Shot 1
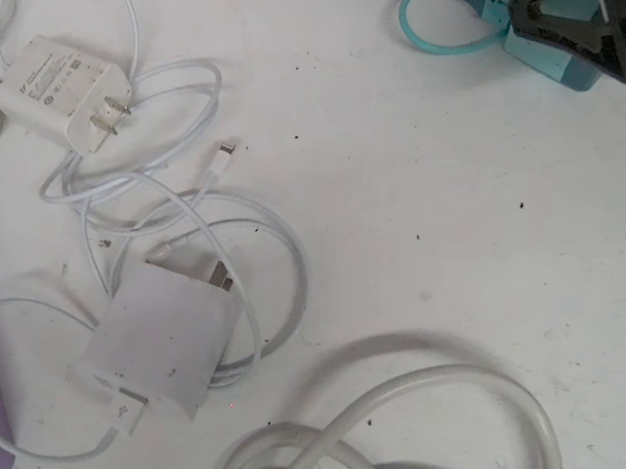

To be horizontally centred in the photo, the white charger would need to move right.
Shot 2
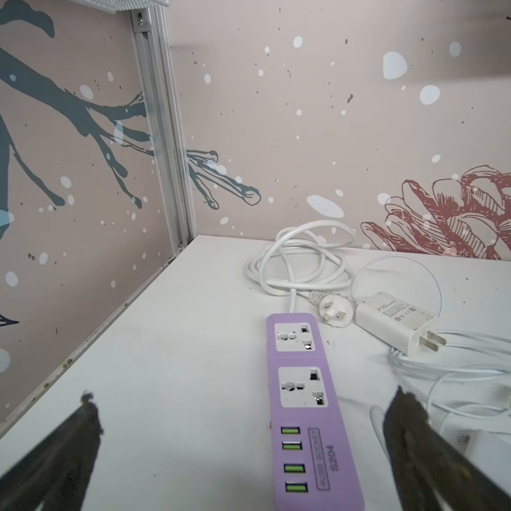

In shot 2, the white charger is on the right.
